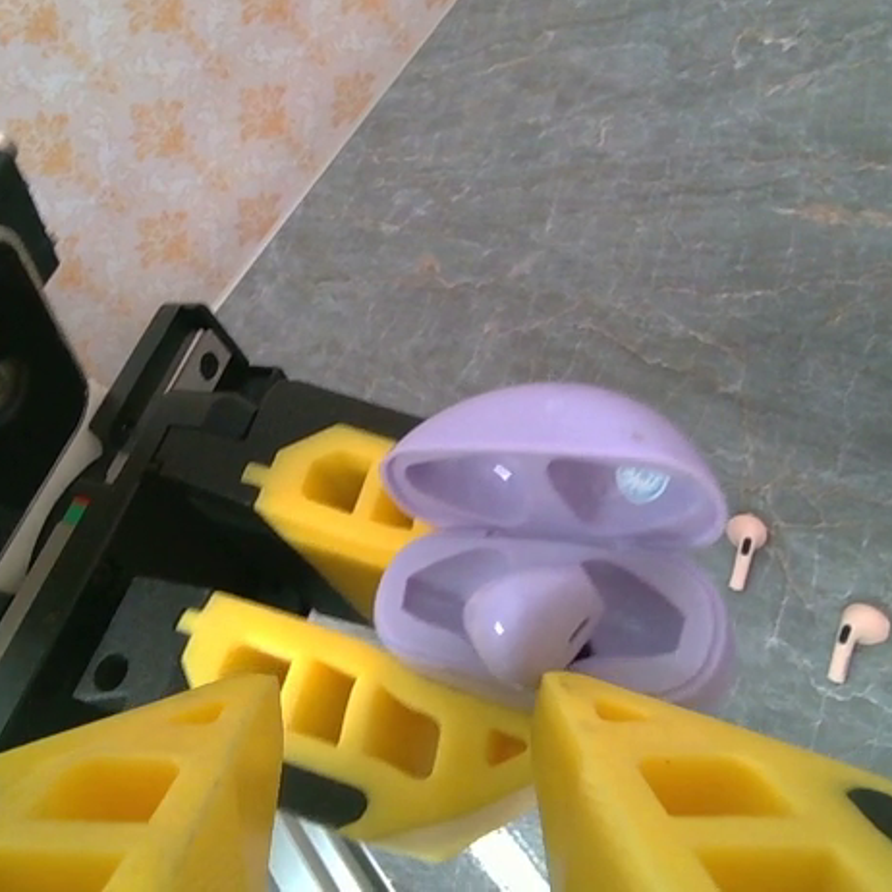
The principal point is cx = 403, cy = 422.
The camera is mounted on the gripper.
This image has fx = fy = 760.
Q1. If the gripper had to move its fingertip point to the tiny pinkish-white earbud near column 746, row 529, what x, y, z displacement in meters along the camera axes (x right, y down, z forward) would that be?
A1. (0.149, 0.012, 0.234)

